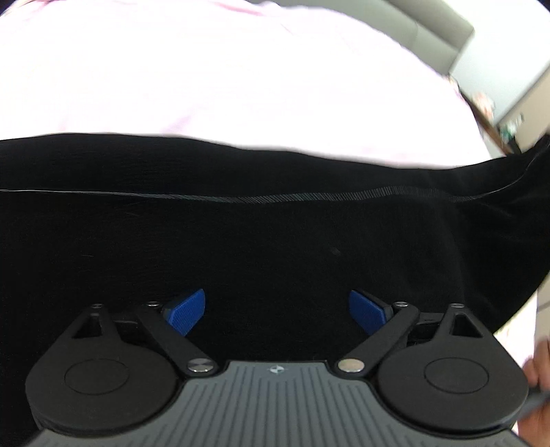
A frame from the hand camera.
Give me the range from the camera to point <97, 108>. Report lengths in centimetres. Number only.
18.7
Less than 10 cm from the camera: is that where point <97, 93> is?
Nope.
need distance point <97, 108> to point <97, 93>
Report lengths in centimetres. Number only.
2.9
